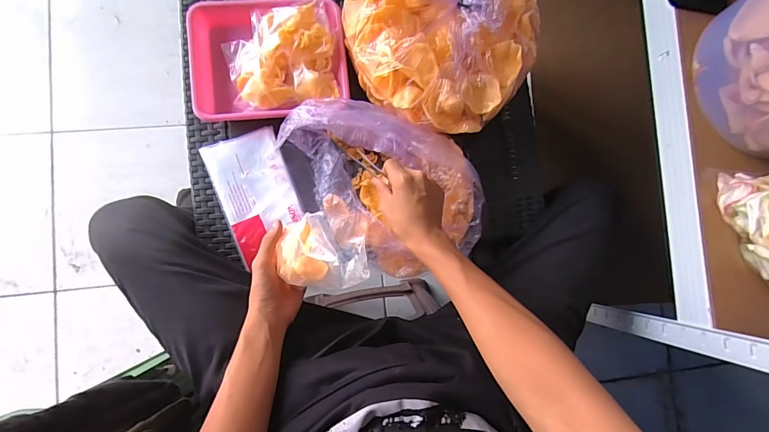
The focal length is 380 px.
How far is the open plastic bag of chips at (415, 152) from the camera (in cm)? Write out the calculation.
Edge pixels: (307, 101), (416, 276)
Actual size ≈ 30.0 cm
Size in the image = √((416 − 307)² + (276 − 101)²) = 206 px
Depth = focal length × actual size / size in the image = 380 × 30.0 / 206 = 55.3 cm
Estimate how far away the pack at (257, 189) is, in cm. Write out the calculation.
Edge pixels: (201, 147), (249, 269)
Actual size ≈ 19.3 cm
Size in the image = √((249 − 201)² + (269 − 147)²) = 131 px
Depth = focal length × actual size / size in the image = 380 × 19.3 / 131 = 56.0 cm
